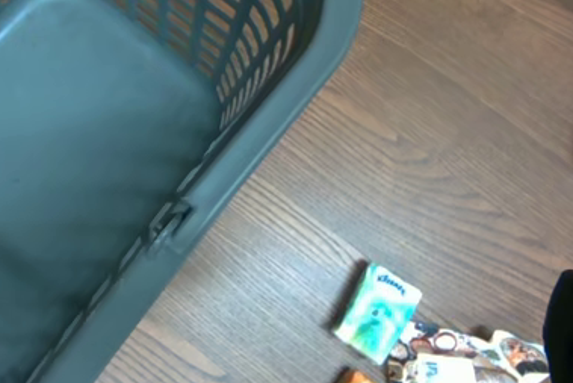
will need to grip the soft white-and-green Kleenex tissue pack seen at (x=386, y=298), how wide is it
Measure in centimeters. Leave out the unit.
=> 5.3
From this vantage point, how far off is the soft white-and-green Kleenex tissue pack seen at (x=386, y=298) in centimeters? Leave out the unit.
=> 44.8
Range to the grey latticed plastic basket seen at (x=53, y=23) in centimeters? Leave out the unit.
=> 46.6
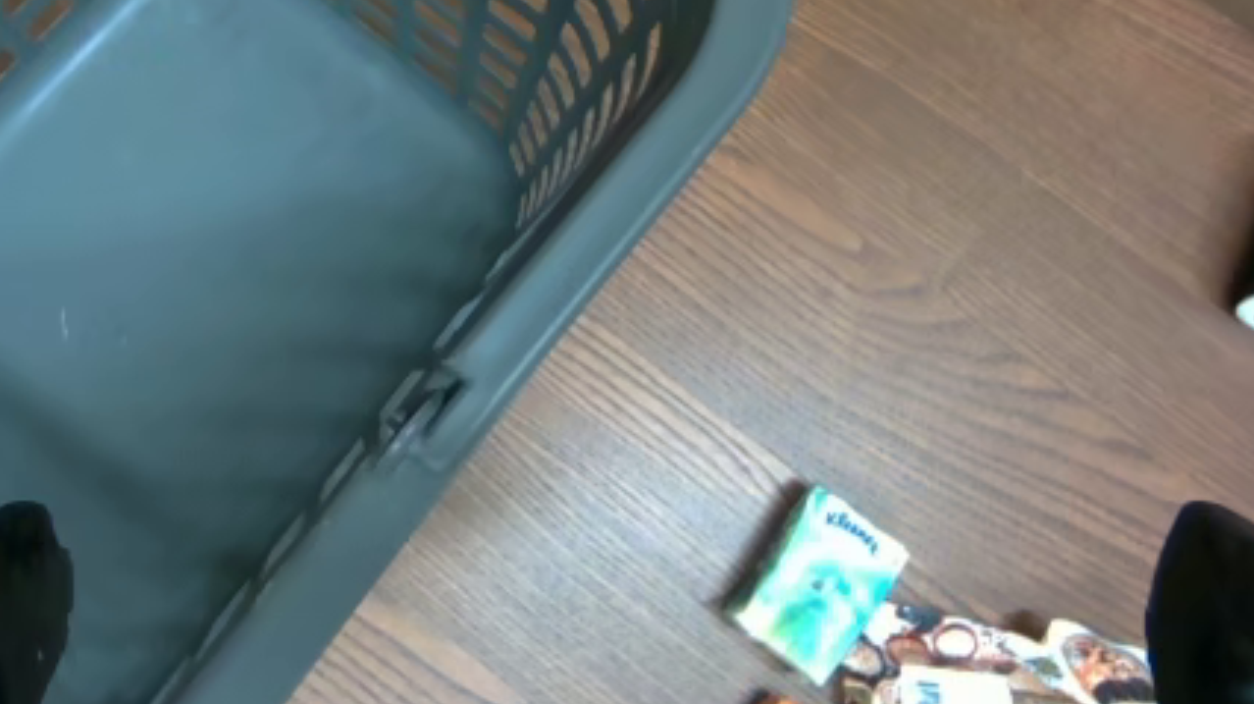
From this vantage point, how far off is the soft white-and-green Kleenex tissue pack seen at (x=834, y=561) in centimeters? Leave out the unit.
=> 44.8
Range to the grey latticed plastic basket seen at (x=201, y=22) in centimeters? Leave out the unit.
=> 46.6
